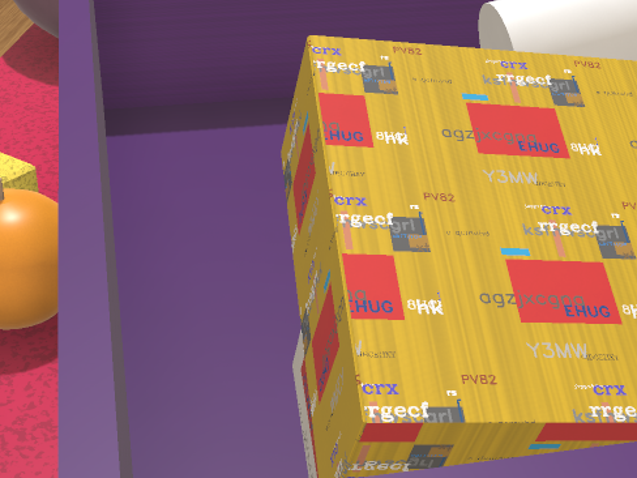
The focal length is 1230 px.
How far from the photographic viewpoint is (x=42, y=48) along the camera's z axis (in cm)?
90.1

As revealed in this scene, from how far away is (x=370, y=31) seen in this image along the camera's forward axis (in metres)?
0.80

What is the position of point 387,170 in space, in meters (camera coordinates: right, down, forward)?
(0.021, -0.021, 0.374)

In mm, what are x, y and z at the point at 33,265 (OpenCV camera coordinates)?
(-125, 12, 546)

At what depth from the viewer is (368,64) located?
1.324 ft

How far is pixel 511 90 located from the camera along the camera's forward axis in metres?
0.41

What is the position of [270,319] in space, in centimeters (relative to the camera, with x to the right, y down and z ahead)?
(-2.2, 3.8, 58.0)

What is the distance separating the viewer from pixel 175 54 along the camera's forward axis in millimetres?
788

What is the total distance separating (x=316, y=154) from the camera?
38.5cm

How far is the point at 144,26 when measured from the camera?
2.545 feet

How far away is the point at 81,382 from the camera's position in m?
0.25

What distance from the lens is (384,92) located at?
396 mm

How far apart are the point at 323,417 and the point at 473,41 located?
505 mm
